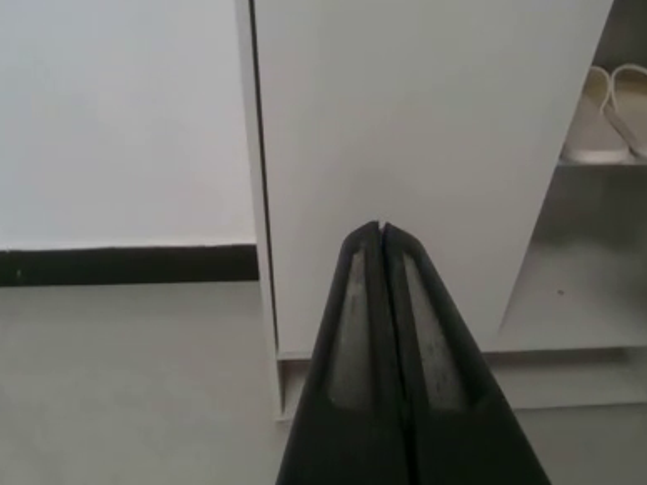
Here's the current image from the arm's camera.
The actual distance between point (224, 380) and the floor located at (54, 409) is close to 220 mm.
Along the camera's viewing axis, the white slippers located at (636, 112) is 566 mm out.
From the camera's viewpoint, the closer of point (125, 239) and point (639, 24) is point (639, 24).
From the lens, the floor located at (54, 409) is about 704 mm away.
